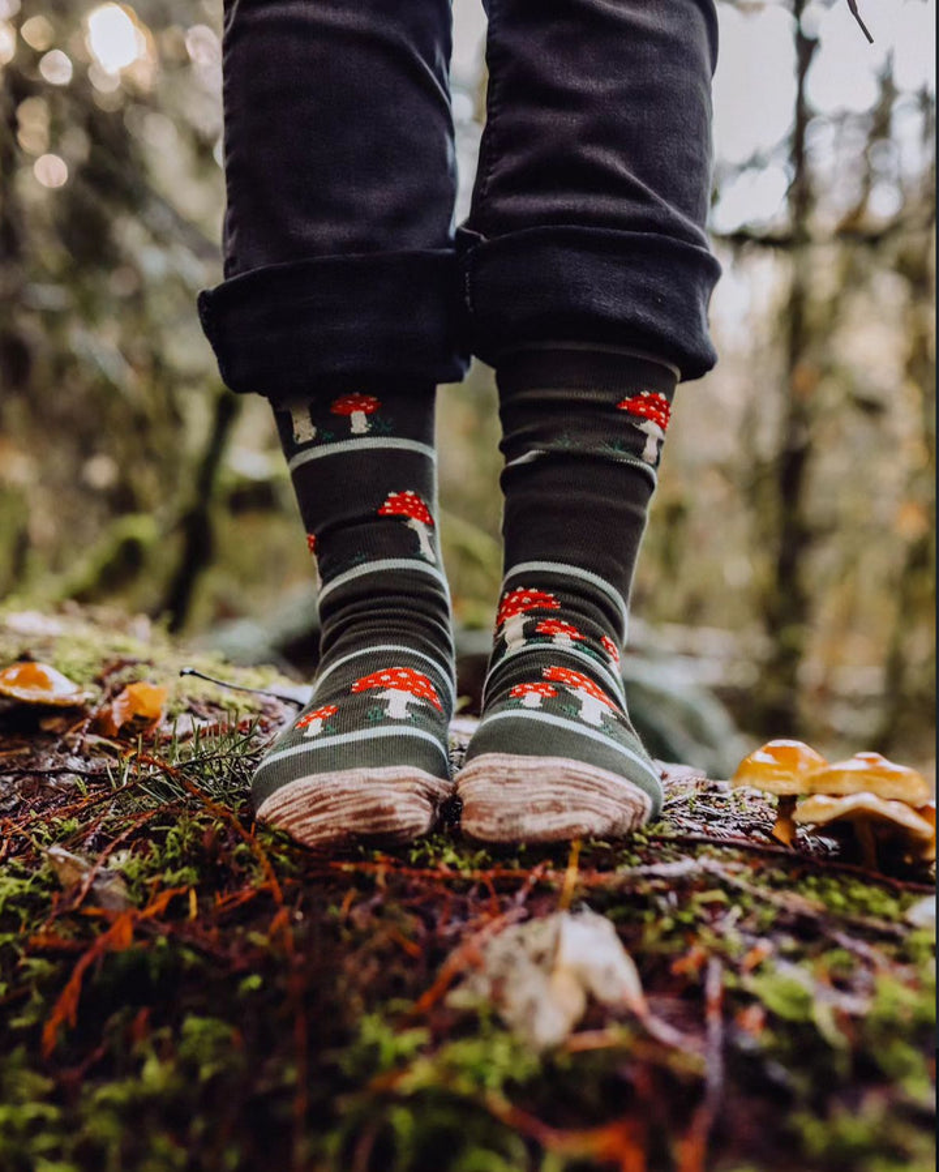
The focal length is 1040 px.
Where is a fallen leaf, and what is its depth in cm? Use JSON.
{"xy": [552, 974], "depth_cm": 37.8}
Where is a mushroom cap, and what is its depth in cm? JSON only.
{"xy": [870, 779], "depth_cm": 46.4}
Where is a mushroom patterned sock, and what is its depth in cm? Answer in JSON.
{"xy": [566, 601], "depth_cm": 58.8}
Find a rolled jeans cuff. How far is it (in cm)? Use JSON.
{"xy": [337, 323], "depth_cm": 57.2}
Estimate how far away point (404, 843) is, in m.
0.488
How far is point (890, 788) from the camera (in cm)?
46.0
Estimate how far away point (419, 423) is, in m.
0.628
